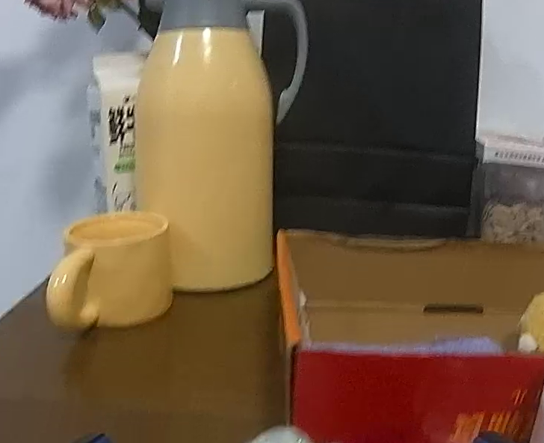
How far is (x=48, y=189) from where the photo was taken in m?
0.823

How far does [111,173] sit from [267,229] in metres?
0.190

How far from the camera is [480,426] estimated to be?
271 mm

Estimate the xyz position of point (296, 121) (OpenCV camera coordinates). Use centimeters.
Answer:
(2.8, -11.8, 65.2)

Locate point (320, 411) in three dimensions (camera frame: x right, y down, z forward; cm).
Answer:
(2.4, 9.4, 26.8)

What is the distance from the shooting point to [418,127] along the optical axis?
0.629m

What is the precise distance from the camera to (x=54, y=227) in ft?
2.750

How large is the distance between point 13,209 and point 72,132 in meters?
0.166

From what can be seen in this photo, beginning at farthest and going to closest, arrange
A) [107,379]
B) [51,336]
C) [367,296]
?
[367,296] → [51,336] → [107,379]

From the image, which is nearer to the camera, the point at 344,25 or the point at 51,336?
the point at 51,336

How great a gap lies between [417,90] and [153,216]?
0.330 m

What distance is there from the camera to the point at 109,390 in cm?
36.7

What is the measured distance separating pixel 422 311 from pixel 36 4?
1.633 feet

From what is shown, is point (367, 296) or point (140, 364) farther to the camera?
point (367, 296)

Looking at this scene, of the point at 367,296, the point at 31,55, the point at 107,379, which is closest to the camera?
the point at 107,379

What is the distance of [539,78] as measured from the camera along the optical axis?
0.700 m

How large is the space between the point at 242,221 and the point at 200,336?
0.436 ft

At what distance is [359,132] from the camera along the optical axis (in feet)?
2.110

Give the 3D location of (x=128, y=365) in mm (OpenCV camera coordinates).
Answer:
(-110, 107, 403)

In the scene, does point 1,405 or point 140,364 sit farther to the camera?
point 140,364

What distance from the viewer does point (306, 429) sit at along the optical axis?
0.890 feet

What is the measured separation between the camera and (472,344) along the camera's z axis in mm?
398

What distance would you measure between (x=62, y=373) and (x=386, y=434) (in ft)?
0.835
